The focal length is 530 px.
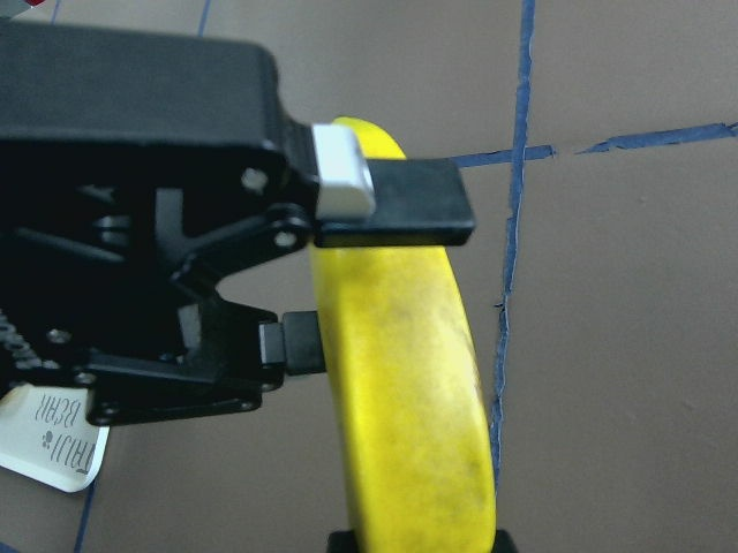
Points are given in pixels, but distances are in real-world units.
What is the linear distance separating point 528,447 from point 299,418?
180mm

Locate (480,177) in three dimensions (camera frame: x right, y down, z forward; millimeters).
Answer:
(82, -72, 397)

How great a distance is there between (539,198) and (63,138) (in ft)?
1.085

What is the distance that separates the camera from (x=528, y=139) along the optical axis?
38.5 centimetres

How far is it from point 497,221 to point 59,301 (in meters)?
0.306

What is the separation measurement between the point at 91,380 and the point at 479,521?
0.117 metres

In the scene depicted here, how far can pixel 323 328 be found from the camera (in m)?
0.136

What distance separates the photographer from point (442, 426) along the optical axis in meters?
0.121

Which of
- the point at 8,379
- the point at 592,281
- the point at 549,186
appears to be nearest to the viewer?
the point at 8,379

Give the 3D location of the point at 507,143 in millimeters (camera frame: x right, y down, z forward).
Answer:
(101, -97, 393)

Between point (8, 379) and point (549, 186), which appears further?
point (549, 186)

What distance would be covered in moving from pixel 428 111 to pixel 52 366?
35.6 cm

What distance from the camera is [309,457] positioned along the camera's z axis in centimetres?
40.8

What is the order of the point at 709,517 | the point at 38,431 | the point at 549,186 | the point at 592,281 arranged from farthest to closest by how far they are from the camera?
the point at 38,431 → the point at 549,186 → the point at 592,281 → the point at 709,517

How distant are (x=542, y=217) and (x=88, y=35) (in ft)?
1.046

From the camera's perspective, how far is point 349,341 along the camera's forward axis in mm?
127

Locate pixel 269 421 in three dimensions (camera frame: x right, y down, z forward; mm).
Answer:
(-83, 120, 437)

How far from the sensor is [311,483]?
40.2 cm

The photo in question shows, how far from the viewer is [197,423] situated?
47.6 centimetres

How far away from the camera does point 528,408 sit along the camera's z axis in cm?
33.7

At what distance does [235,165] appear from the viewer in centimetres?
9.6

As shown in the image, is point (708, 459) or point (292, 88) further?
point (292, 88)
